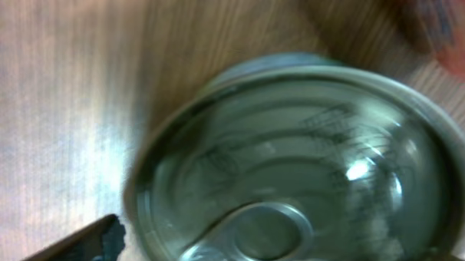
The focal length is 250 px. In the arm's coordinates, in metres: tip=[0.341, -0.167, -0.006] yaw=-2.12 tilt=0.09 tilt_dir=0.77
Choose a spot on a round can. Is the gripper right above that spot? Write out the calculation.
Round can: pixel (195, 180)
Where the gripper would land: (243, 226)
Error right in the picture ≈ -0.016 m
Error up in the picture ≈ 0.022 m
Picture right, in the arm's axes = (cos(yaw), sin(yaw)) = (cos(-2.12), sin(-2.12)) = (-0.522, -0.853)
Picture up, in the arm's axes = (-sin(yaw), cos(yaw)) = (0.853, -0.522)
Move = error right × picture right + error up × picture up = -0.016 × (-0.522, -0.853) + 0.022 × (0.853, -0.522) = (0.027, 0.002) m
Goal = tip + move = (0.341, -0.167) + (0.027, 0.002) = (0.368, -0.165) m
Distance to move = √(0.027² + 0.002²) = 0.027 m
Lined up (within 0.02 m)? 0.027 ≥ 0.02, so no
